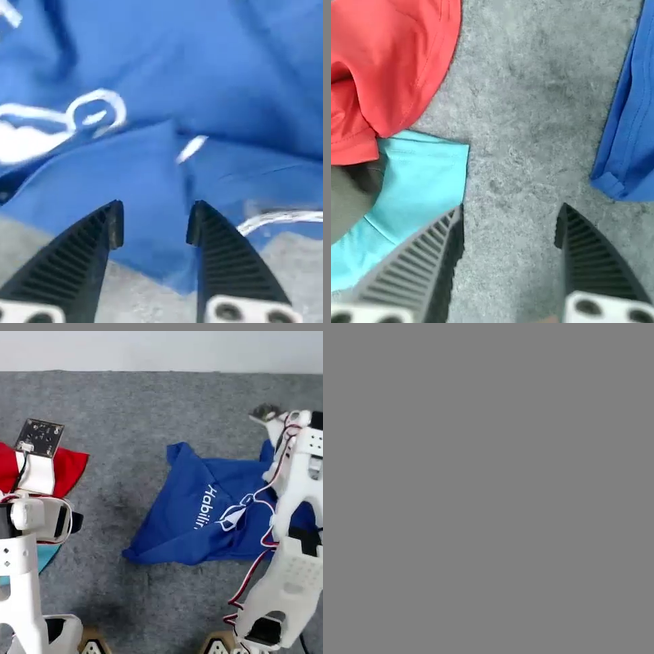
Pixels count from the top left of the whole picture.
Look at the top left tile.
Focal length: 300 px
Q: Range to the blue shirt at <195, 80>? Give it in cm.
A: It's 16.2cm away.
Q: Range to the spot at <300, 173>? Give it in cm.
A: It's 18.6cm away.
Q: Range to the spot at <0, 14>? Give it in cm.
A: It's 14.5cm away.
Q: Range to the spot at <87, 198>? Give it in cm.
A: It's 19.3cm away.
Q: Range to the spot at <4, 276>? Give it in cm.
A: It's 22.3cm away.
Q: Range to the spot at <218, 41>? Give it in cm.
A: It's 15.3cm away.
